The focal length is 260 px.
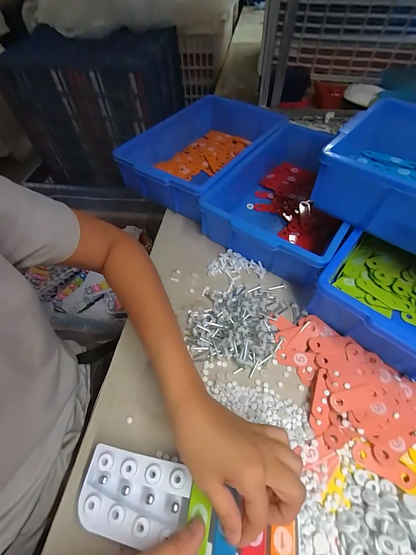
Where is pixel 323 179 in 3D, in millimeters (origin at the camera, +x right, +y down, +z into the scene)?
(173, -147, 385)

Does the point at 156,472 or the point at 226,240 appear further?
the point at 226,240

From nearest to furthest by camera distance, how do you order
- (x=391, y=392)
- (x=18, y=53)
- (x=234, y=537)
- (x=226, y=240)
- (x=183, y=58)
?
(x=234, y=537)
(x=391, y=392)
(x=226, y=240)
(x=18, y=53)
(x=183, y=58)

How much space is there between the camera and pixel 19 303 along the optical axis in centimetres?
28.4

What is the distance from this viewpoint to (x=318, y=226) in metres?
0.499

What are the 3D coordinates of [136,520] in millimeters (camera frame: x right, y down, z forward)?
(-72, 244, 257)

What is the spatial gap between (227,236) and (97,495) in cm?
39.0

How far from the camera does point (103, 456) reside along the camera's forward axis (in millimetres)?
287

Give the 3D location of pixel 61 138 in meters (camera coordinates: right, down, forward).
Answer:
(-0.604, -0.571, 1.052)

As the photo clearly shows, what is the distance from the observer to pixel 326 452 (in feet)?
1.018

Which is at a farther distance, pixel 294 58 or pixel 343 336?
pixel 294 58

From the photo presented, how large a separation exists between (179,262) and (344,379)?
1.088 feet

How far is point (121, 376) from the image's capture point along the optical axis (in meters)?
0.369

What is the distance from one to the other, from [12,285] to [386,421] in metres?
0.465

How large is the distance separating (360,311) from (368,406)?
0.123 m

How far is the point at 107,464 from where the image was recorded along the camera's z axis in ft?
0.930

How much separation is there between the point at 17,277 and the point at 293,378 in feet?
1.218

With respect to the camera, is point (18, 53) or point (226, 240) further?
point (18, 53)

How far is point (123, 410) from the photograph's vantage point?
34.7cm

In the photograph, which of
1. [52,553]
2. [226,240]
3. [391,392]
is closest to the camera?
[52,553]

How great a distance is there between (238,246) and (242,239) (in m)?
0.037

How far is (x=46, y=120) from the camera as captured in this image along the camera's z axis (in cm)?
99.7

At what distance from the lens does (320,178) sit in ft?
1.267
